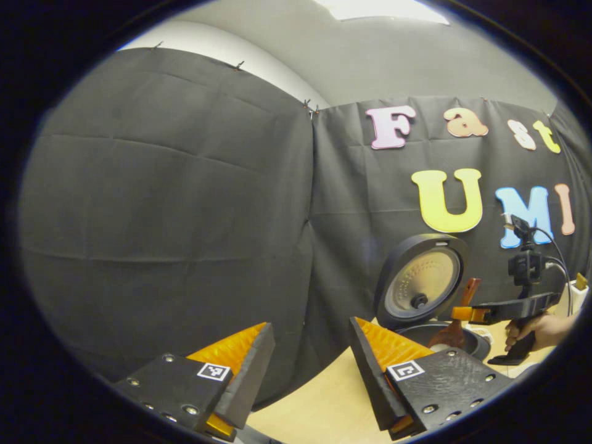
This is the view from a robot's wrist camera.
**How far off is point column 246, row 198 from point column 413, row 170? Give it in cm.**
approx. 78.8cm

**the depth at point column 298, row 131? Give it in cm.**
approx. 107.1cm

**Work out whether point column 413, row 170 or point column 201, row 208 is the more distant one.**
point column 413, row 170

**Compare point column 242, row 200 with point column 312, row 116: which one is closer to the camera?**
point column 242, row 200

